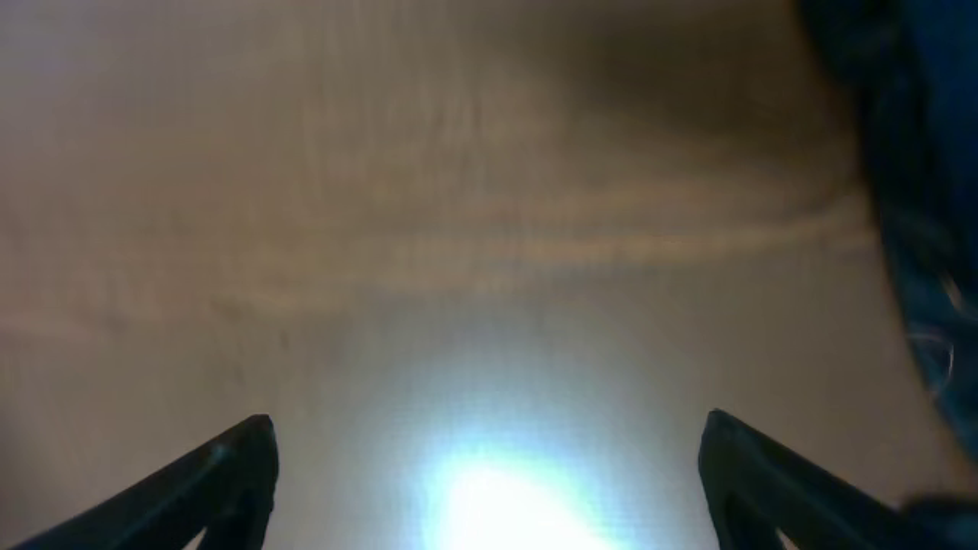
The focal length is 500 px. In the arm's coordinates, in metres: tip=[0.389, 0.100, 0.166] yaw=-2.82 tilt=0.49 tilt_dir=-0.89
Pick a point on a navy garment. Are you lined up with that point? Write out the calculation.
Navy garment: pixel (894, 45)
Going straight down, the gripper lands at: (544, 346)
Error right in the image ~ 0.157 m
Error up in the image ~ 0.141 m
Image right, in the arm's axes = (cos(yaw), sin(yaw)) = (cos(-2.82), sin(-2.82)) = (-0.949, -0.316)
Image up, in the arm's axes = (-sin(yaw), cos(yaw)) = (0.316, -0.949)
Move = error right * image right + error up * image up = 0.157 * (-0.949, -0.316) + 0.141 * (0.316, -0.949) = (-0.104, -0.183) m
New position = tip + move = (0.389, 0.100) + (-0.104, -0.183) = (0.285, -0.083) m
Distance to move = sqrt((-0.104)**2 + (-0.183)**2) = 0.210 m
Lined up (within 0.02 m)? 0.210 >= 0.02, so no
